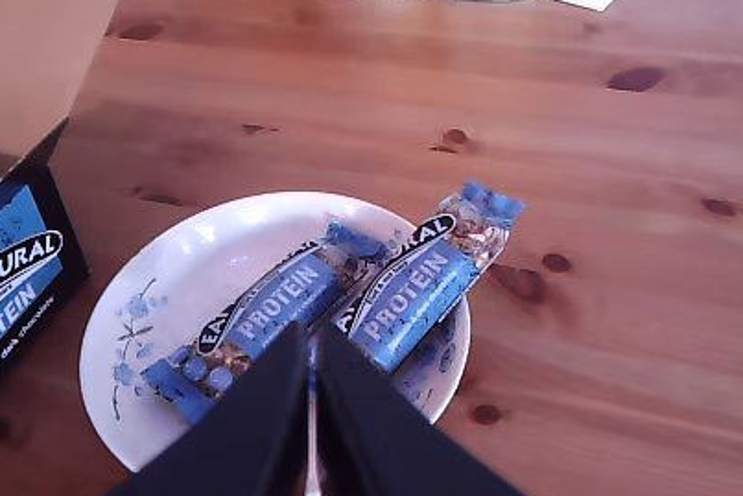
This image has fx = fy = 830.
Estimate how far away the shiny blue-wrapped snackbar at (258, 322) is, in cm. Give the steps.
Actual size: about 14.0 cm
Edges: (168, 398), (363, 235)
Size in pixels = sqrt((363 - 168)^2 + (398 - 235)^2) = 254 px
Distance = focal length * actual size / size in pixels = 830 * 14.0 / 254 = 45.7 cm
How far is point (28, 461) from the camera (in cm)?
41.3
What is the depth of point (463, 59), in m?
0.64
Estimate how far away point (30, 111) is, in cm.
46.9
